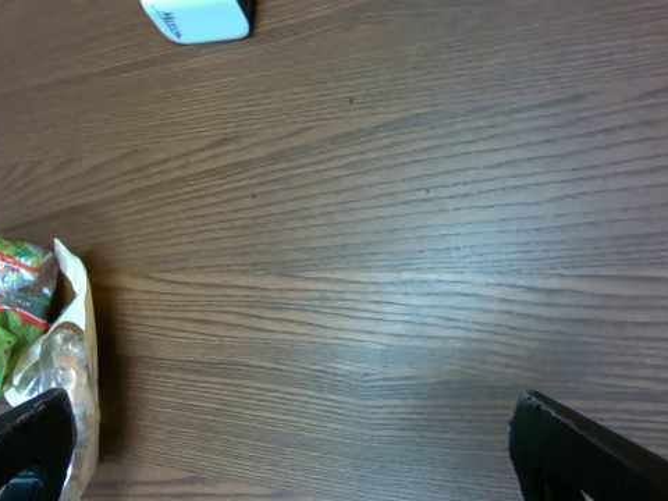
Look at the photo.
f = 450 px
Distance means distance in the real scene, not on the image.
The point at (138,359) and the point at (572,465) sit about 37.8 cm from each other.
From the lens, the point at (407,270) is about 33.5 cm away.
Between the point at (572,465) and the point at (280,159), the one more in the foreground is the point at (572,465).
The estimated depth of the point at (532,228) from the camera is 31.7 cm.
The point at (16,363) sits 36.7 cm from the camera.
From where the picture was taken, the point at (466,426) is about 31.1 cm away.
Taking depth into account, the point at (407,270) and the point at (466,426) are 11.2 cm apart.
